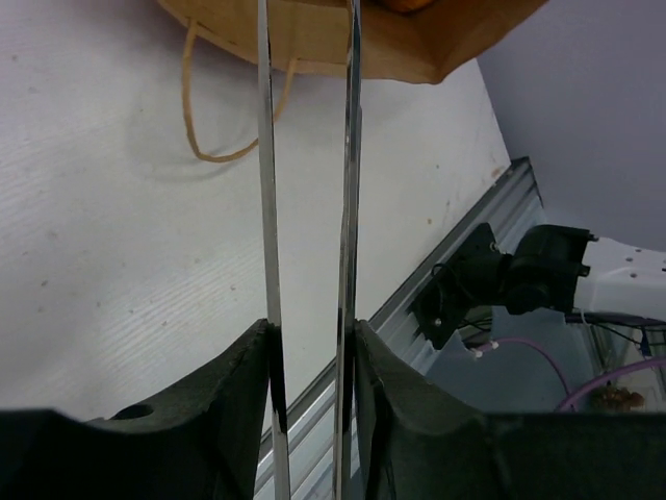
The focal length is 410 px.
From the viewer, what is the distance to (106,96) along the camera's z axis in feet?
0.879

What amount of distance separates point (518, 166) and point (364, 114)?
367 millimetres

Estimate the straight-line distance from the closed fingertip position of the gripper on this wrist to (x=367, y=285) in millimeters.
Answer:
277

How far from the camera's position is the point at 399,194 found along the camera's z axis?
46.5 cm

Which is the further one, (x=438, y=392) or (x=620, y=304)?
(x=620, y=304)

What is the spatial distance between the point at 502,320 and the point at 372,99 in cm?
37.1

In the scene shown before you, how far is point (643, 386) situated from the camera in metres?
0.771

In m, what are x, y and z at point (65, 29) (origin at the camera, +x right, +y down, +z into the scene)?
(-0.174, -0.142, 0.255)

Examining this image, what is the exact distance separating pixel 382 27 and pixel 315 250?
0.202 meters

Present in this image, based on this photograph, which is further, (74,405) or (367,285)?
(367,285)

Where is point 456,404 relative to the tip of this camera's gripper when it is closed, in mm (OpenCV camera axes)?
(30, 4, -73)

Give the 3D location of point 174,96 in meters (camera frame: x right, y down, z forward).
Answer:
(-0.123, -0.116, 0.299)

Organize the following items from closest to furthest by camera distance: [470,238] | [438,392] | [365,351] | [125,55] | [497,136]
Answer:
[438,392] → [365,351] → [125,55] → [470,238] → [497,136]

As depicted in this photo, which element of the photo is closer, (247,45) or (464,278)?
(247,45)

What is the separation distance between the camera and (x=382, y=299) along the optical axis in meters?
0.436

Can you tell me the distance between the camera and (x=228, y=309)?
318 millimetres

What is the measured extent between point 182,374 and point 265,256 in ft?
0.365

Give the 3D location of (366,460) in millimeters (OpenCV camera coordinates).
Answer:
(6, 48, 94)

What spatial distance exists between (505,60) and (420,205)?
0.324 m

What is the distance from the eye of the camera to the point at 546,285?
16.18 inches

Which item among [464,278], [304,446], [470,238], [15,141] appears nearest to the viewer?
[15,141]

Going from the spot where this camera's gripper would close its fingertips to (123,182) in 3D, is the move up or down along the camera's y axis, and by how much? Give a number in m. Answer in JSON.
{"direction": "up", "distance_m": 0.072}

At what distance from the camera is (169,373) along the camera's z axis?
0.933 ft

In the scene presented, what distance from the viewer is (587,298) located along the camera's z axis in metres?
0.394

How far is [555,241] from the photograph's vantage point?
0.421 m

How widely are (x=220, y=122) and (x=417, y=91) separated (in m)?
0.279

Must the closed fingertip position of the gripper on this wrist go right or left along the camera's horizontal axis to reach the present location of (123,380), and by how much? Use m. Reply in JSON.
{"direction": "left", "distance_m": 0.134}
